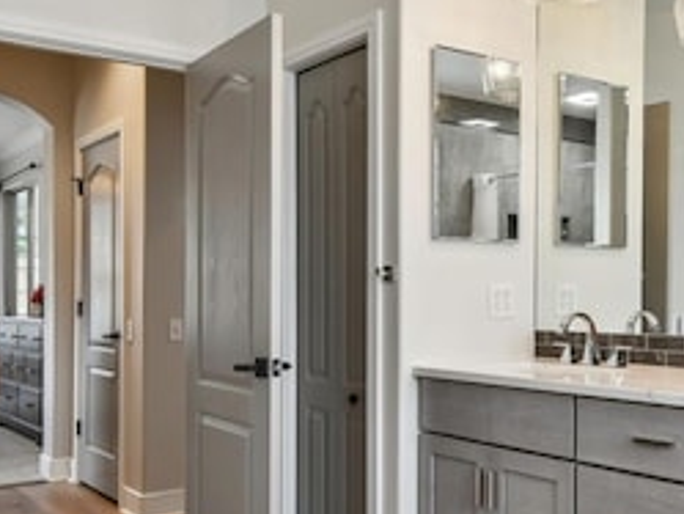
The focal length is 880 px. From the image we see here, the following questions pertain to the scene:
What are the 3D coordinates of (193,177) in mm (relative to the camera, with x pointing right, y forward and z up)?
(-564, 3508, 304)

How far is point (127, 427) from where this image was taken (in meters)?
4.99

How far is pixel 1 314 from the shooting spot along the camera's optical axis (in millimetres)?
9708

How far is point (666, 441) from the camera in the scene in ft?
6.94

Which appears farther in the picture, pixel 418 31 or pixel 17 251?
pixel 17 251

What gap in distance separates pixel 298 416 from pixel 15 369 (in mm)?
5081

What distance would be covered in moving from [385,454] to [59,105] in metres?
3.76

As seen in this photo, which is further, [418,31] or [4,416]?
[4,416]

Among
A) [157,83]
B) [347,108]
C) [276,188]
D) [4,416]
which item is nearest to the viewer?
[276,188]

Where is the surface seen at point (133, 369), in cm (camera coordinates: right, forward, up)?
(-113, 496, -63)

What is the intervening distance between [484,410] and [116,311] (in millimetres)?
3112

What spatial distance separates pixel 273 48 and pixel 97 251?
9.48 ft

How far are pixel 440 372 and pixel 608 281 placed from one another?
745 millimetres

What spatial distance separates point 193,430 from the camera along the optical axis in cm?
348

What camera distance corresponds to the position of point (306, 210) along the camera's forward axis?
3710mm

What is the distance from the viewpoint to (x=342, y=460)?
3.46 metres

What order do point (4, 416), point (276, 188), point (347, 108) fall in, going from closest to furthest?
point (276, 188) < point (347, 108) < point (4, 416)

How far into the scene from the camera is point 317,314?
3628 mm

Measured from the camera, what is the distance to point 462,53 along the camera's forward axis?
3160 millimetres

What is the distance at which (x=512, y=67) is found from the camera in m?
3.29

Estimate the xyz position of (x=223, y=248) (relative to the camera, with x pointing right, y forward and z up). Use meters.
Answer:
(-0.42, 3.26, 0.03)

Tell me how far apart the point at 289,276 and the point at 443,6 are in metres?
1.29

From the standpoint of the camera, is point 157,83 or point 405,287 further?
point 157,83
